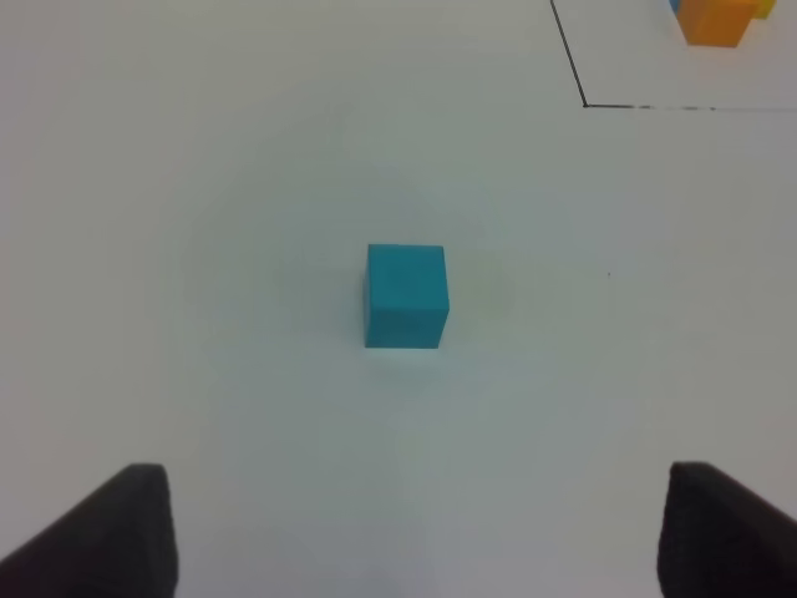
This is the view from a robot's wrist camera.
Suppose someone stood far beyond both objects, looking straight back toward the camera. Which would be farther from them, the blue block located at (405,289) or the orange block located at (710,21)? the blue block
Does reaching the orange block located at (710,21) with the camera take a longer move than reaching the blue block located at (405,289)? yes
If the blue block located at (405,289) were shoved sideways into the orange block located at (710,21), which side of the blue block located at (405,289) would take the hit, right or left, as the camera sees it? right
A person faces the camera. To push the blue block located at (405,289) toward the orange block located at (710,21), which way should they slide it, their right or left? left
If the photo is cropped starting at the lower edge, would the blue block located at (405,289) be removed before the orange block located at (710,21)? yes
